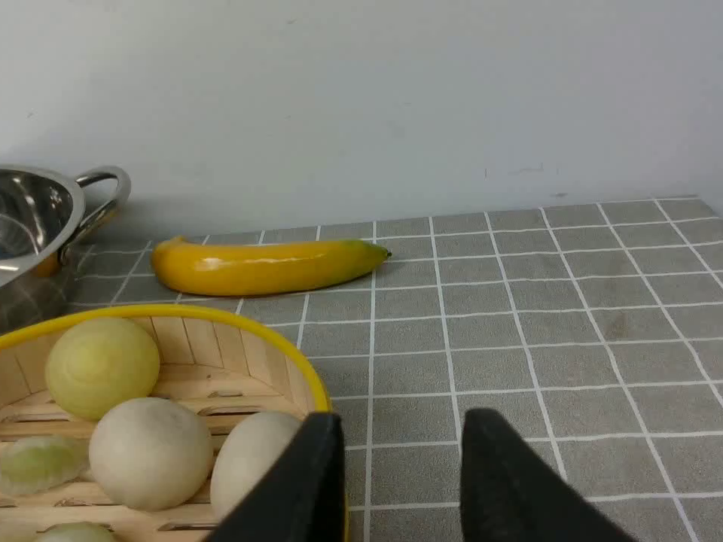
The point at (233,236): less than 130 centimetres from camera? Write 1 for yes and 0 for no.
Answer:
1
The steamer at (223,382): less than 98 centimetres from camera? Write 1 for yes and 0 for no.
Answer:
1
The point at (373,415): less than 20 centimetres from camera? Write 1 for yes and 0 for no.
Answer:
0
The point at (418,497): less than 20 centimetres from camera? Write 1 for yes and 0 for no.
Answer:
0
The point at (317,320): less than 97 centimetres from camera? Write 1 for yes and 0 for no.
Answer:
1
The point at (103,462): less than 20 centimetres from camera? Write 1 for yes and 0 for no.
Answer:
0
